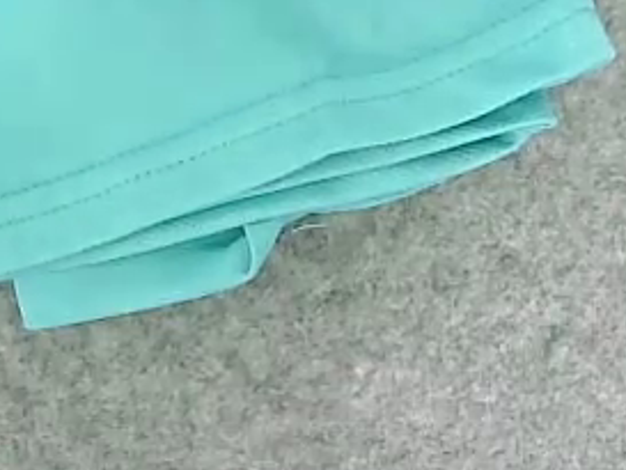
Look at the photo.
What distance is the spot at pixel x=595, y=342 from the camera at?
A: 11in
B: 23in
Answer: A: 11in
Tell me how far into the scene the spot at pixel x=560, y=365 sits, measured from the camera.
A: 11in
B: 6in
Answer: A: 11in
If I drew a straight line from the spot at pixel x=551, y=209 to the spot at pixel x=19, y=418, how long would it be?
A: 11in
B: 6in
Answer: B: 6in
Can you tell how far the spot at pixel x=299, y=290 is from the camera?
A: 10in
B: 15in
Answer: A: 10in
